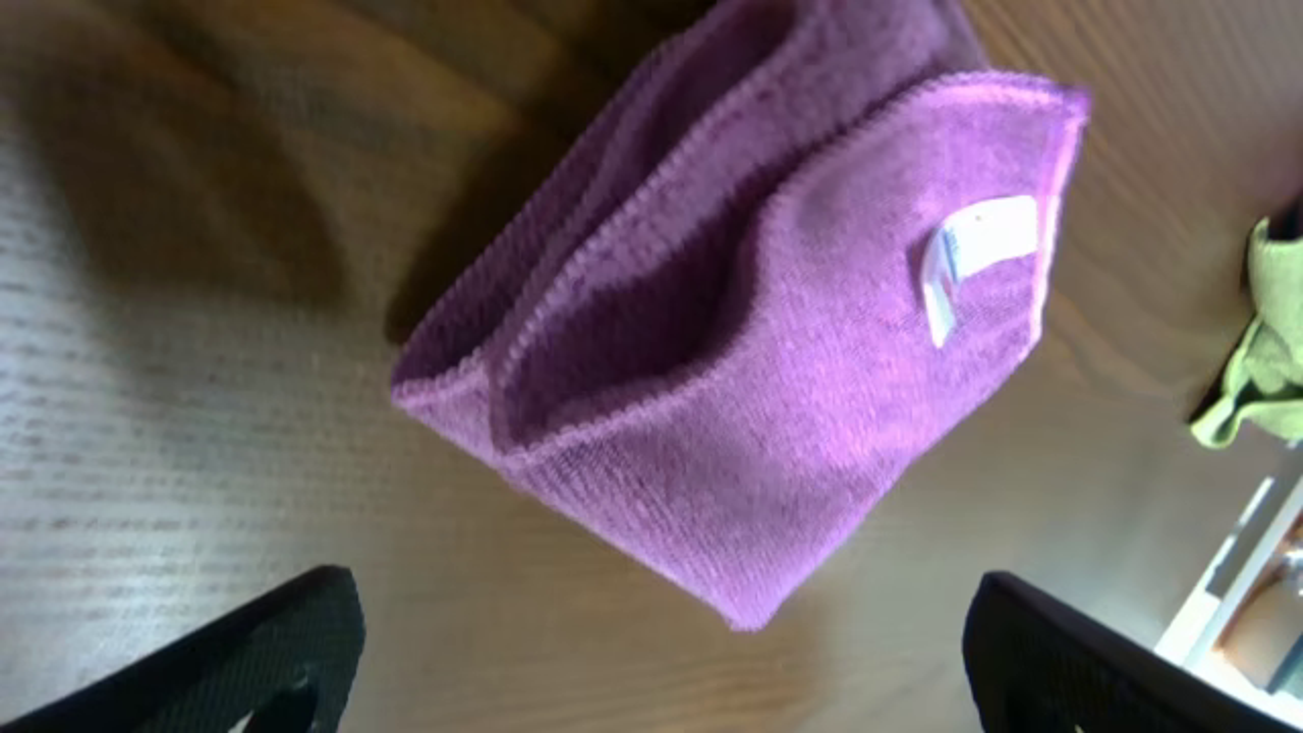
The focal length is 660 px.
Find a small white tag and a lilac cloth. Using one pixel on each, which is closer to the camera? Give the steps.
Small white tag: at (988, 235), depth ≈ 14.9 cm
Lilac cloth: at (676, 359), depth ≈ 12.3 cm
Compare the depths: 12.3 < 14.9
Answer: lilac cloth
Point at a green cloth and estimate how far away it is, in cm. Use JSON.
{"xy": [1259, 398], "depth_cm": 48.8}
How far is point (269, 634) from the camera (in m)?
0.074
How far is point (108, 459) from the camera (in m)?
0.111
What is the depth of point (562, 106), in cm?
13.0
